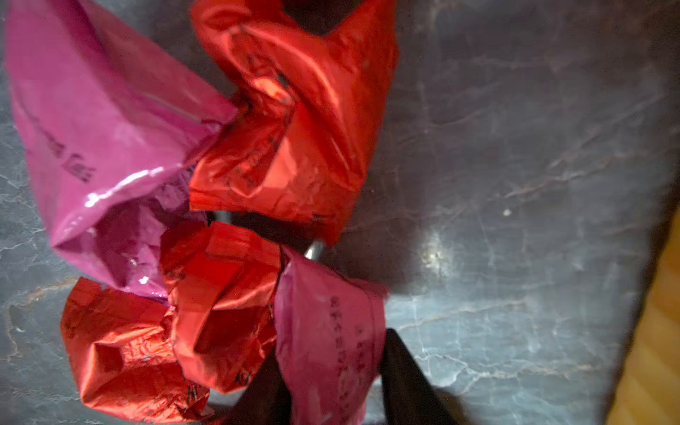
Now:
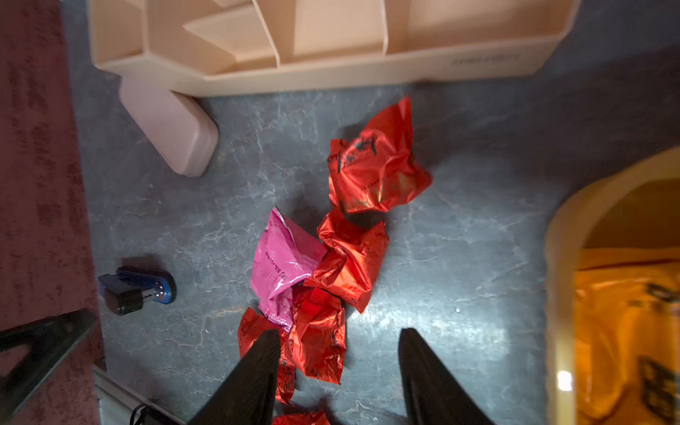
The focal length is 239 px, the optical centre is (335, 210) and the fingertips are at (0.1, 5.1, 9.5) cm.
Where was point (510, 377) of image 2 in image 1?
[573, 303]
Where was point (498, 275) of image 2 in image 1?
[597, 133]
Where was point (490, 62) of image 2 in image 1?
out of view
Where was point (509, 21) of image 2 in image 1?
out of view
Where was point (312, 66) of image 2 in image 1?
out of view
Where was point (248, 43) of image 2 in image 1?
out of view
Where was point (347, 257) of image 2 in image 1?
[296, 110]
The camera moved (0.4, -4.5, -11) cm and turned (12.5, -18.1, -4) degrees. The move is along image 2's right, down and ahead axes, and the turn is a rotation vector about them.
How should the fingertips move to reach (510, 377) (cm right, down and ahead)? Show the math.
Match in image 1: (573, 303)
Lens distortion: small
Corrected for the turn = (573, 303) rotated by (-12.5, 18.1, 4) degrees = (874, 495)
Disparity in x = 874 - 510 = 364 px
Pixels from centre = 874 - 335 = 539 px
Depth = (focal length * move right - pixels from centre * move ahead) / disparity = (239 * 0.4 - 539 * (-11)) / 364 = (95.6 - (-5929)) / 364 = 6024.6 / 364 = 16.6 cm
Right of the camera ≈ 12.2 cm
Down from the camera ≈ 10.9 cm
From the fingertips = (right, down, depth) - fingertips = (12.2, 10.9, 16.6) - (0.1, 5.1, 9.5) = (12.1, 5.8, 7.1) cm
If I closed now, would that point be between the fingertips? no
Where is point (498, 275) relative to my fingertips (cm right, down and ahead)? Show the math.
Match in image 1: (597, 133)
Lens distortion: small
Corrected for the turn = (597, 133) rotated by (-12.5, 18.1, 4) degrees = (843, 190)
Disparity in x = 843 - 498 = 345 px
Pixels from centre = 843 - 335 = 508 px
Depth = (focal length * move right - pixels from centre * move ahead) / disparity = (239 * 0.4 - 508 * (-11)) / 345 = (95.6 - (-5588)) / 345 = 5683.6 / 345 = 16.5 cm
Right of the camera ≈ 11.2 cm
Down from the camera ≈ 4.2 cm
From the fingertips = (right, down, depth) - fingertips = (11.2, 4.2, 16.5) - (0.1, 5.1, 9.5) = (11.1, -0.9, 7.0) cm
If I closed now, would that point be between the fingertips? no
